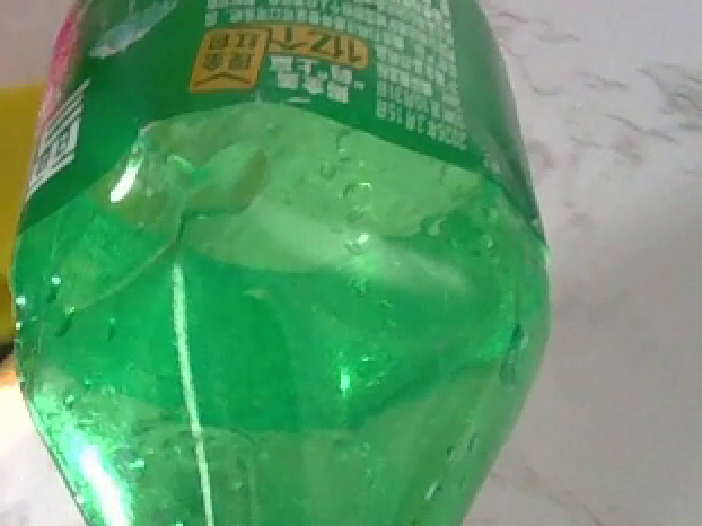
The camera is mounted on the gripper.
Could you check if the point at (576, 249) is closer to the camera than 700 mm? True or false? true
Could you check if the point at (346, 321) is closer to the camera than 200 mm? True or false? true
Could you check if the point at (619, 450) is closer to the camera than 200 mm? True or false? false
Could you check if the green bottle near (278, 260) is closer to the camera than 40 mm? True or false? false
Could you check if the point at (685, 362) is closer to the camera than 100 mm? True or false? false
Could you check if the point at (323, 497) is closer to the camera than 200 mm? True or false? true
